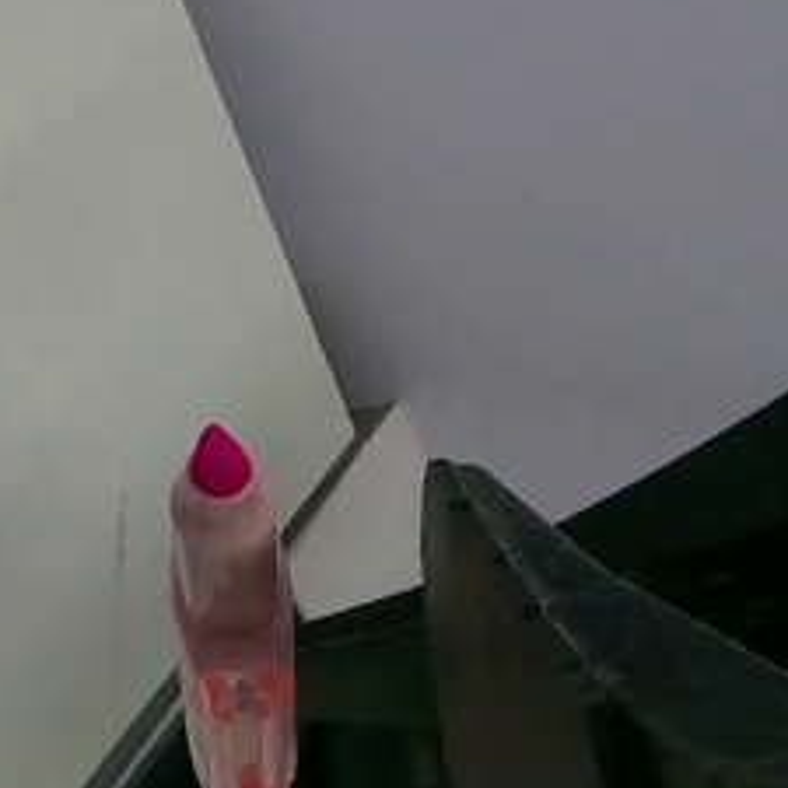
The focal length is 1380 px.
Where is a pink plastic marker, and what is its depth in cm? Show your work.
Location: (229, 569)
Edge pixels: (180, 629), (292, 626)
Span in pixels = sqrt((292 - 180)^2 + (629 - 626)^2) = 112 px
Real span ≈ 1.3 cm
Depth = focal length * real span / span in pixels = 1380 * 1.3 / 112 = 16.0 cm
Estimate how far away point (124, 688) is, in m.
0.619
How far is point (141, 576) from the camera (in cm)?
64.5
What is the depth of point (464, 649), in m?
0.122
